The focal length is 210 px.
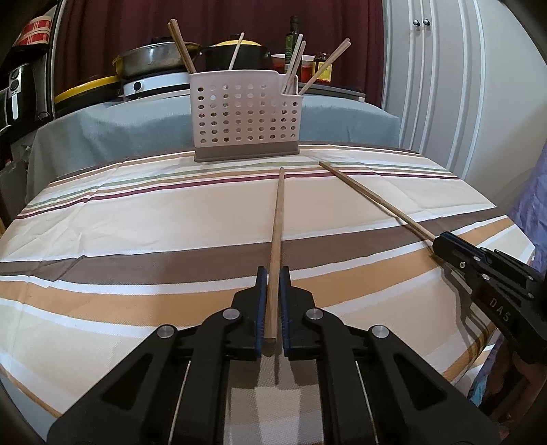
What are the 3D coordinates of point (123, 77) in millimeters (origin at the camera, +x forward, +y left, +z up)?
(437, 499, 477)

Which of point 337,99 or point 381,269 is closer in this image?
point 381,269

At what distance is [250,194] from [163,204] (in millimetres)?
99

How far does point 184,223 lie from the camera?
184 mm

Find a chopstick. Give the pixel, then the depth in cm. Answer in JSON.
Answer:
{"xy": [277, 219], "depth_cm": 18.6}

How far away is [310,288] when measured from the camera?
0.133m

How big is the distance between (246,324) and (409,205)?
248 millimetres

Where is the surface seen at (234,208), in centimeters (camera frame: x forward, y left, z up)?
(20.8, 3.9, 1.3)

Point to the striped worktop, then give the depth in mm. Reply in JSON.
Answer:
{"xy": [137, 219], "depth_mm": 186}

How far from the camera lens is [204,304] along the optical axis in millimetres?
119

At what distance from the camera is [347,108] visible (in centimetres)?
52.5

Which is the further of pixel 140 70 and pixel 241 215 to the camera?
pixel 140 70

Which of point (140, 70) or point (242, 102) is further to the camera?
point (140, 70)

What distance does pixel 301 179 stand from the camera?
0.272 meters

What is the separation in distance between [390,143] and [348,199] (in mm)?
530

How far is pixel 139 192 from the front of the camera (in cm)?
23.6

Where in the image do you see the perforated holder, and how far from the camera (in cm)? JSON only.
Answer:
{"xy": [244, 116], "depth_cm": 29.8}

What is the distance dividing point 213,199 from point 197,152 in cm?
14.4

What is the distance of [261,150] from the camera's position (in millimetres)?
339

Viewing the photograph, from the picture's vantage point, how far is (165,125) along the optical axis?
450mm
